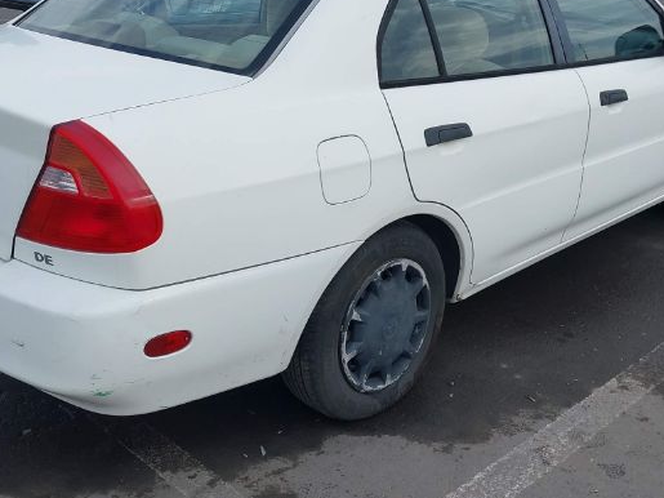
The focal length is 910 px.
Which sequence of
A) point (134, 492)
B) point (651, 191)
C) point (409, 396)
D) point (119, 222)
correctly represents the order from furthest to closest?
point (651, 191) → point (409, 396) → point (134, 492) → point (119, 222)

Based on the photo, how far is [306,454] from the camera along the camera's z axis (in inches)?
119

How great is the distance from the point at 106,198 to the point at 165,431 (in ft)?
3.61

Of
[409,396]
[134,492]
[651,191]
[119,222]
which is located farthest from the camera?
[651,191]

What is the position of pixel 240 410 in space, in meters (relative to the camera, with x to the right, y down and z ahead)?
(-0.32, 0.57, 3.24)

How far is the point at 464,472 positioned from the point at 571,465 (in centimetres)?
36

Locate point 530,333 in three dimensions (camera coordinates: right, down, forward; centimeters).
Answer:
(84, 36, 392)

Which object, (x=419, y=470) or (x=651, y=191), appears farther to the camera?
(x=651, y=191)

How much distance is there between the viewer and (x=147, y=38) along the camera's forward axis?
10.1 feet

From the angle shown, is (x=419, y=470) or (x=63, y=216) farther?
(x=419, y=470)

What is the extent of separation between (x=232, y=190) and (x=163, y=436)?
1.05 m

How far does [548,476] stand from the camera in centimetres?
296

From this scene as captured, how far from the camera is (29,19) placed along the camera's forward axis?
3.52m

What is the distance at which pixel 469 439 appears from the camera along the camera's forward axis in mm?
3140

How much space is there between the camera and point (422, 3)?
124 inches

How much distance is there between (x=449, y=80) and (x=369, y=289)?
2.59 ft

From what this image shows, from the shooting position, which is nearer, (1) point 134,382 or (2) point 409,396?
(1) point 134,382

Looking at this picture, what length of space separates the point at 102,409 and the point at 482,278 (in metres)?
1.59

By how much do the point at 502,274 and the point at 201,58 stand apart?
1.50 meters

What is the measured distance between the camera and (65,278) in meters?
2.41

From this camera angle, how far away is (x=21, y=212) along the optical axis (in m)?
2.46

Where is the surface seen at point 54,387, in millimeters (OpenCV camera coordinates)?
(-744, 371, 2446)

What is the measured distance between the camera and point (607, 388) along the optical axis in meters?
3.50
